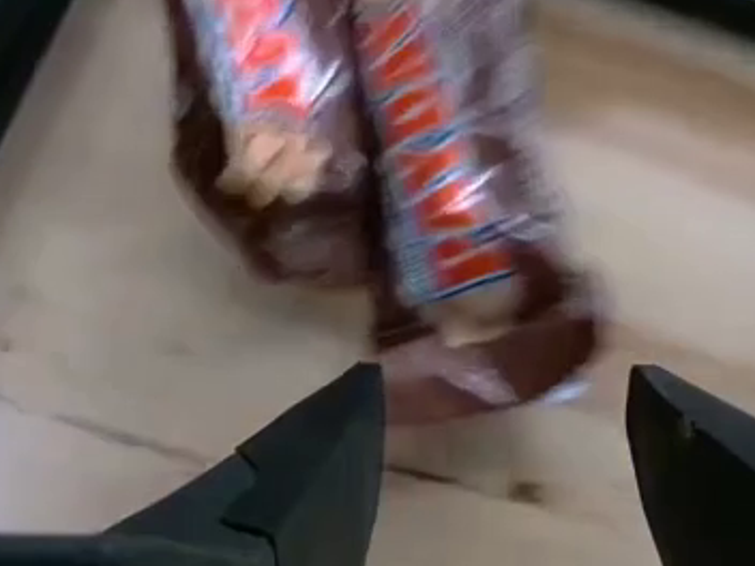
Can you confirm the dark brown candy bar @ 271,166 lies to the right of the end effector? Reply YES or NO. NO.
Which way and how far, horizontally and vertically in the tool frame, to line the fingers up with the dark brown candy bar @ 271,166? 0.040 m to the left / 0.034 m up.
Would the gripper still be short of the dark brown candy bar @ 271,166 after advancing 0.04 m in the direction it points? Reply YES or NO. NO.
